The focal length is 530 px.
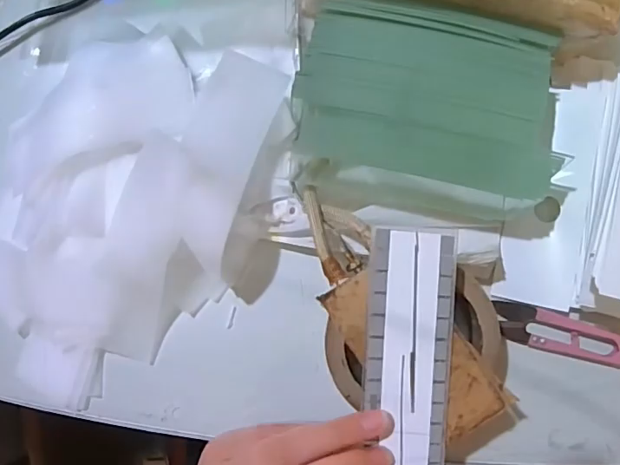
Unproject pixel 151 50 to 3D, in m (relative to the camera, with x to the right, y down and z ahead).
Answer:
(-0.104, -0.116, 0.314)

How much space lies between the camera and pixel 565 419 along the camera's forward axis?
0.290 meters

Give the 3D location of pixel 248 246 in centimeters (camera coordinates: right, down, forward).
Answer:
(-3.6, 0.8, 31.0)

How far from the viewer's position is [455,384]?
0.251 meters

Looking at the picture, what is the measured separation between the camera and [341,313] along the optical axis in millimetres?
260

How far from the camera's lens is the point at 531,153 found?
28.1 cm

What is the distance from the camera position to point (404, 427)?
247 millimetres

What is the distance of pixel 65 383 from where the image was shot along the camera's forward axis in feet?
1.017

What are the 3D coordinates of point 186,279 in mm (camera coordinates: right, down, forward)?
(-74, 26, 311)

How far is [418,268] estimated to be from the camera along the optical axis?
25.7cm

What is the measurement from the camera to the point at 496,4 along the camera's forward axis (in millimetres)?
267

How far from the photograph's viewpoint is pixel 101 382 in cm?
31.1
